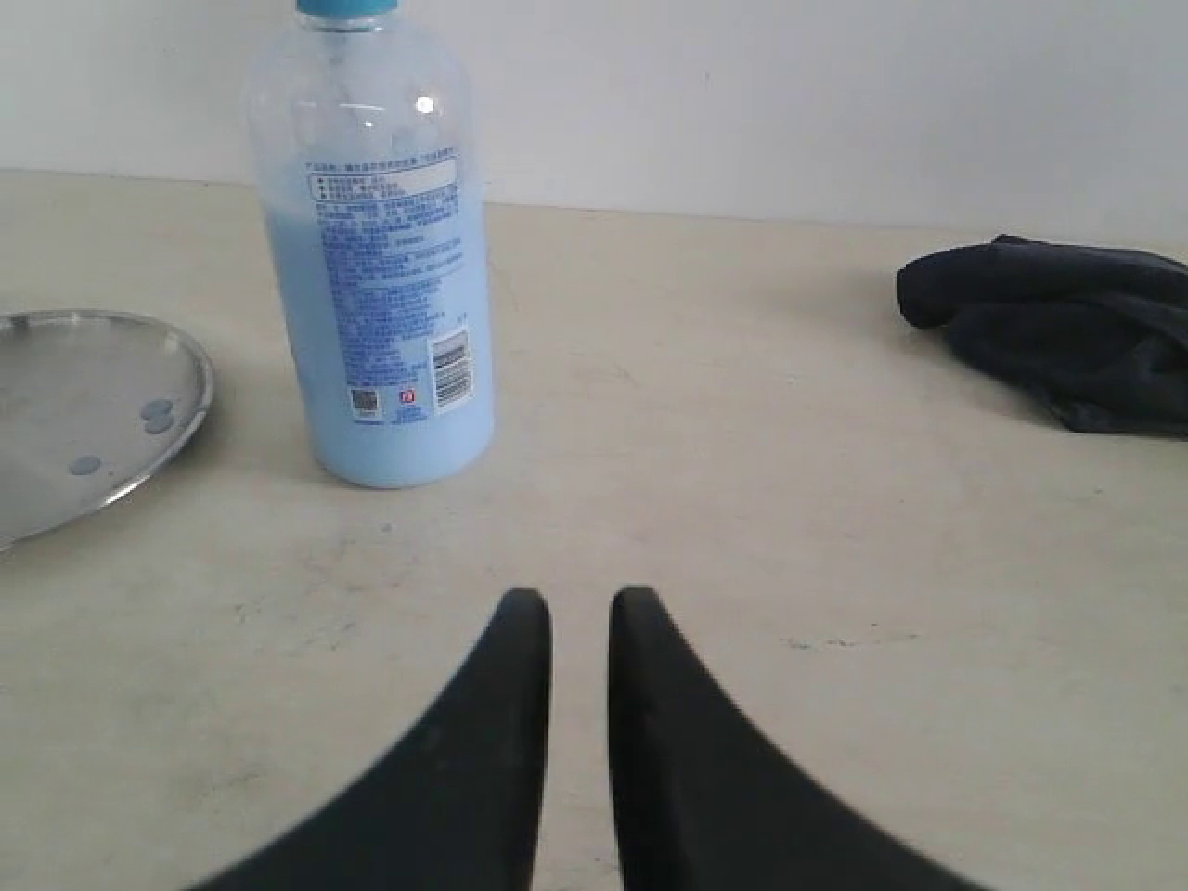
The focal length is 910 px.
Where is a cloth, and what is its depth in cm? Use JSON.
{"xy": [1068, 325], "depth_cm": 46.9}
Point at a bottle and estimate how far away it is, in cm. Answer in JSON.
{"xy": [381, 279], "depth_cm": 35.2}
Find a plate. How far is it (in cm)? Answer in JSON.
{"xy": [75, 398], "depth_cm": 47.0}
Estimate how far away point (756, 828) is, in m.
0.07
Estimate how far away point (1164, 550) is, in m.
0.39
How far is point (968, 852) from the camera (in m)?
0.28
